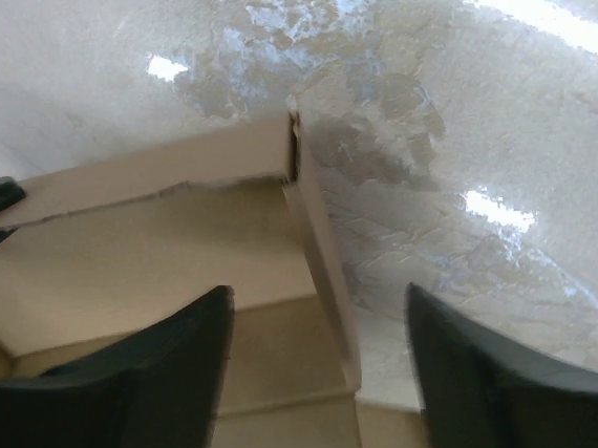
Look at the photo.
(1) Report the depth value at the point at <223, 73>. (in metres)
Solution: I'd estimate 0.182 metres.
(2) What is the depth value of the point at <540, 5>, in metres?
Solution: About 0.142 metres from the camera.
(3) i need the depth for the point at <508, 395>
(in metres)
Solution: Roughly 0.064 metres from the viewpoint.
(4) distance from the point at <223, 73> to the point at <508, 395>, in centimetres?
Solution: ~16.4 centimetres
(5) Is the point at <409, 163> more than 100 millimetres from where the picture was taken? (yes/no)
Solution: yes
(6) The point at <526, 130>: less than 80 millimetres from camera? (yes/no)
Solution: no
